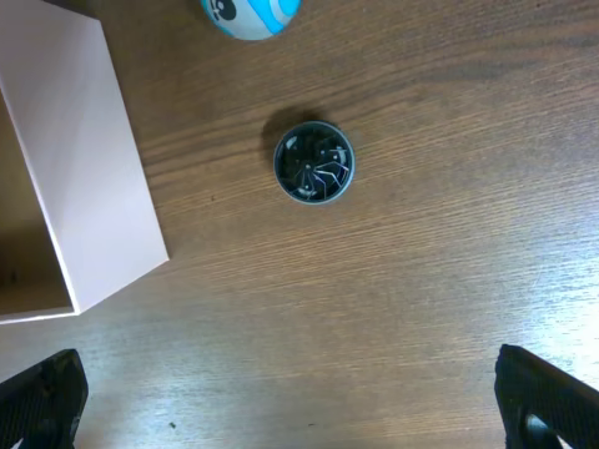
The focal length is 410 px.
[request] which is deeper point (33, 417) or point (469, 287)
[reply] point (469, 287)
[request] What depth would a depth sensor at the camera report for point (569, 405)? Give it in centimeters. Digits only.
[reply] 6.9
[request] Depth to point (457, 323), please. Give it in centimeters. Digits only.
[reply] 29.1
